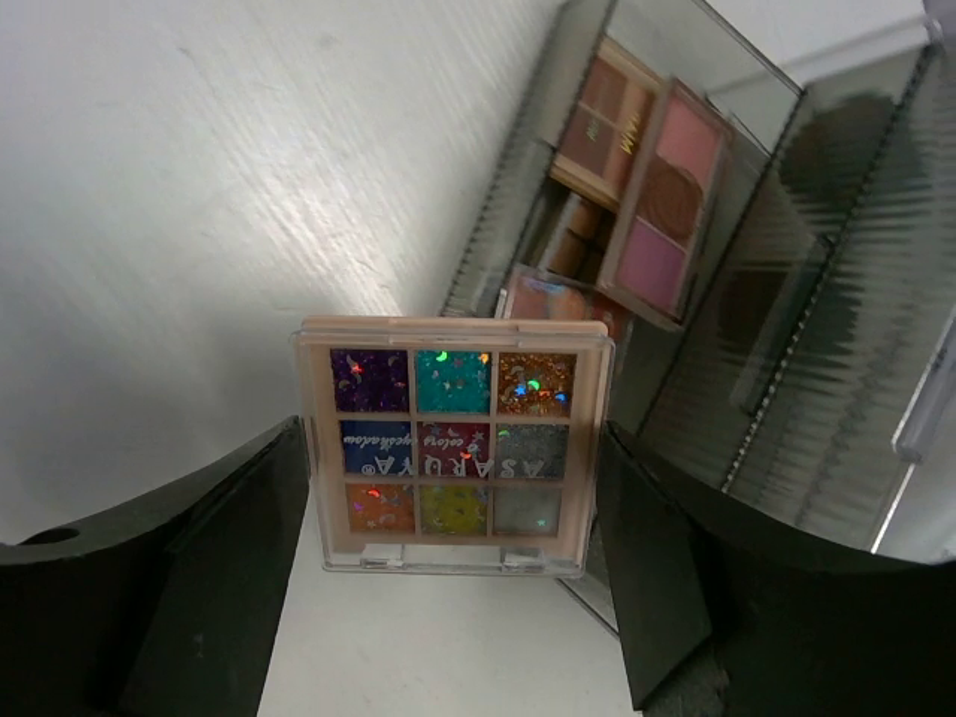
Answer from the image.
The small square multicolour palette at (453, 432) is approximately 7 cm in width.
